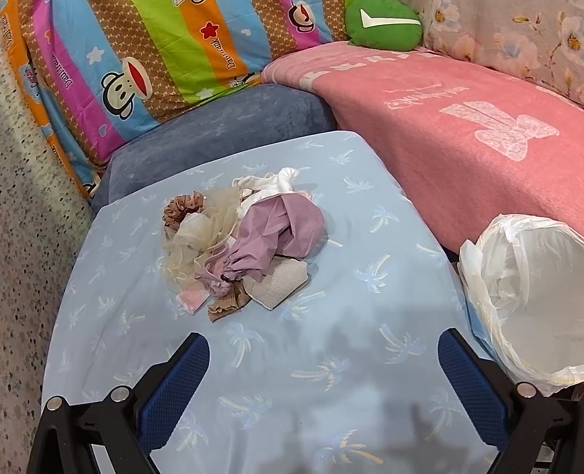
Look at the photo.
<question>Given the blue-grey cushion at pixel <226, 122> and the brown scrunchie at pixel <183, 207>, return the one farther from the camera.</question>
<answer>The blue-grey cushion</answer>
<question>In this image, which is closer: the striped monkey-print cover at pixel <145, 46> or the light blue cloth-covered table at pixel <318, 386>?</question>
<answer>The light blue cloth-covered table</answer>
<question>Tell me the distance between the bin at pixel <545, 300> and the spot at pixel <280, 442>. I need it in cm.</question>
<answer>About 47cm</answer>
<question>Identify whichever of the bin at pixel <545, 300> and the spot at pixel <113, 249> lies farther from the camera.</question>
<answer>The spot at pixel <113, 249></answer>
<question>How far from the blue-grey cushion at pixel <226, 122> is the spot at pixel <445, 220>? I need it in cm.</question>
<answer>About 67cm</answer>
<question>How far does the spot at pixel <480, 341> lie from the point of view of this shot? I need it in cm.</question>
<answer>About 22cm</answer>
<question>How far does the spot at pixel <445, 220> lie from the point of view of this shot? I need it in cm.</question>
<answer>About 51cm</answer>
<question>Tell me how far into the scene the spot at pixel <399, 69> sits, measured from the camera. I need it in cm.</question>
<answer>About 73cm</answer>
